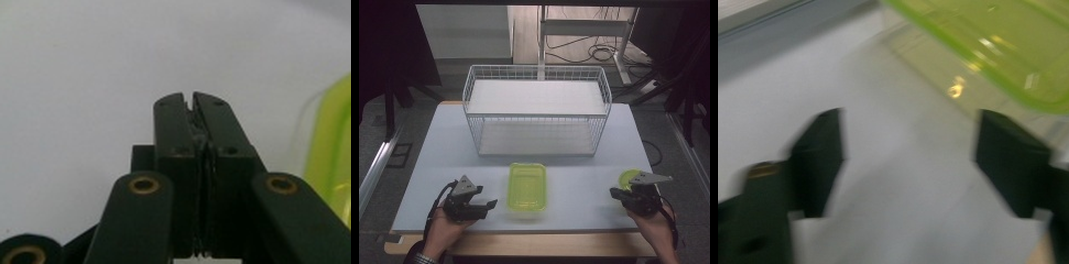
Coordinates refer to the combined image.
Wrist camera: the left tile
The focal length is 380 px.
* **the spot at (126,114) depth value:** 0.184 m
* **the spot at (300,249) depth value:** 0.057 m
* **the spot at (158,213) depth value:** 0.065 m
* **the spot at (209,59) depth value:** 0.195 m
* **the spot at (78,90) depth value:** 0.191 m
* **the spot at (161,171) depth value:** 0.080 m
